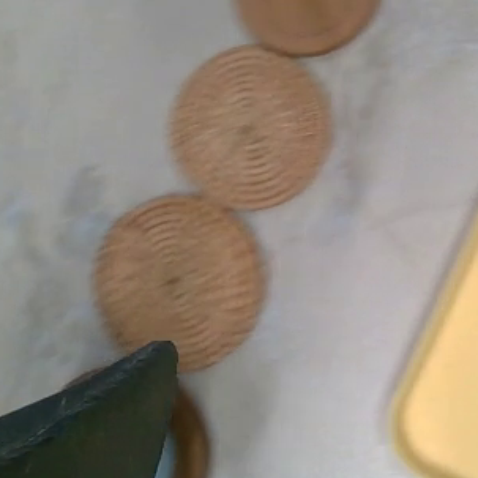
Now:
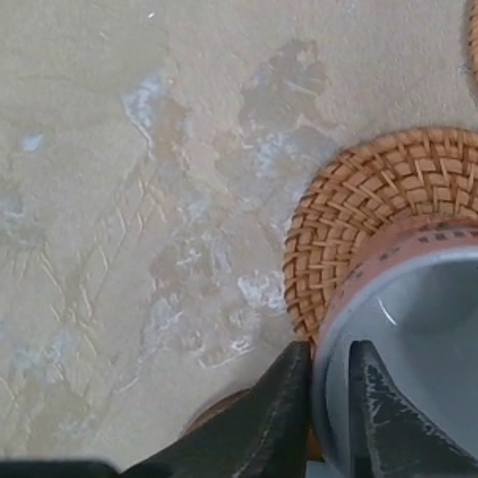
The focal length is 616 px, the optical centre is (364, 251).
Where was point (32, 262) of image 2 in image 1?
out of view
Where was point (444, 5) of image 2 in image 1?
[156, 133]
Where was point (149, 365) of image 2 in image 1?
[28, 371]
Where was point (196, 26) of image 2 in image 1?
[32, 170]
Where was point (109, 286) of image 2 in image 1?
[1, 326]
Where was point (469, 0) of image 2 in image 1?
[169, 127]
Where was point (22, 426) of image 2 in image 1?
out of view
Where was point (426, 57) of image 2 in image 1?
[152, 161]
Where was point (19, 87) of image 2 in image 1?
out of view
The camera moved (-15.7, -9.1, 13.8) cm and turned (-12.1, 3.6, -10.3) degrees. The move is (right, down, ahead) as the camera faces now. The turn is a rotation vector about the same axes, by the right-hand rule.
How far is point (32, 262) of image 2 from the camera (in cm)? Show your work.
Match in image 1: out of view, so can't triangulate
Depth by eye ≈ 23.6 cm
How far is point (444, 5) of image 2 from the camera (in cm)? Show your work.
Match in image 1: (156, 133)
Lens distortion: small
Without the rotation = (156, 133) rotated by (12.1, -3.6, 10.3) degrees = (134, -58)
Disparity in x = 134 - 444 = -310 px
Pixels from centre = 134 - 364 = -230 px
Depth = (focal length * move right - pixels from centre * move ahead) / disparity = (616 * (-15.7) - (-230) * 13.8) / (-310) = (-9671.2 - (-3174)) / (-310) = -6497.2 / (-310) = 21.0 cm
